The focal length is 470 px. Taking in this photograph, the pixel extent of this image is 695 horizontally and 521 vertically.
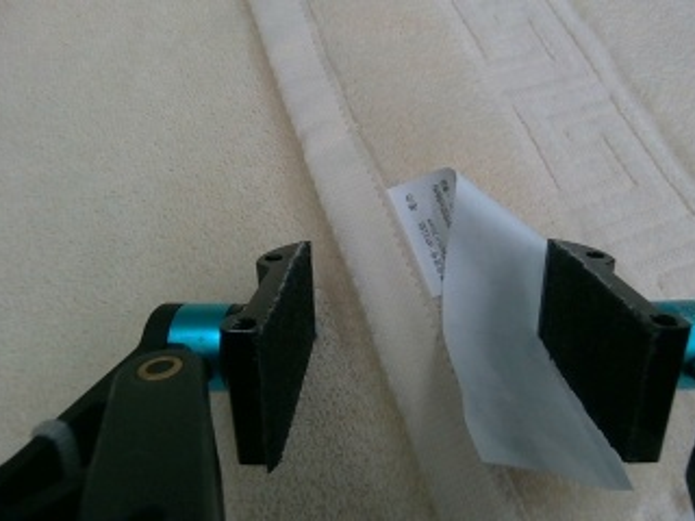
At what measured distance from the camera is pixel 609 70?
0.173 metres

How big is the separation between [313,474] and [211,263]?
0.227 feet

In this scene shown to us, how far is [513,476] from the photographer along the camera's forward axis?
10.3cm

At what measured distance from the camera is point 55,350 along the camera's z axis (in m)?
0.140

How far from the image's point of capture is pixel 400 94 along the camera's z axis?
172 mm

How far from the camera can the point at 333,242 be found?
0.152 meters

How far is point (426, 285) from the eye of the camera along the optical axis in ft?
0.447

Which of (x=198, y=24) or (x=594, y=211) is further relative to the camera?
(x=198, y=24)

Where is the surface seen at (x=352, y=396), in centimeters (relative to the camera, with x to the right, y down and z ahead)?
(0.2, 3.9, 13.4)

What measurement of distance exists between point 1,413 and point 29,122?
0.325ft

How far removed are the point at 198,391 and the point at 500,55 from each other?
0.552 ft

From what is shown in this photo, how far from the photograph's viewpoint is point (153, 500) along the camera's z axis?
0.161 ft

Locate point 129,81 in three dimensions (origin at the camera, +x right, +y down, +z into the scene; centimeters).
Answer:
(-8.0, -6.6, 17.9)

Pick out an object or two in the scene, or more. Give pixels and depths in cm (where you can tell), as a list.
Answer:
- hem band (339, 205)
- white care label (496, 359): 11.7 cm

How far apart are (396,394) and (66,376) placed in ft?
0.303

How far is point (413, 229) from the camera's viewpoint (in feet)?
0.496

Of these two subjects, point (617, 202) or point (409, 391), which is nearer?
point (409, 391)

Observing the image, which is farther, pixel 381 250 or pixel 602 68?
pixel 602 68
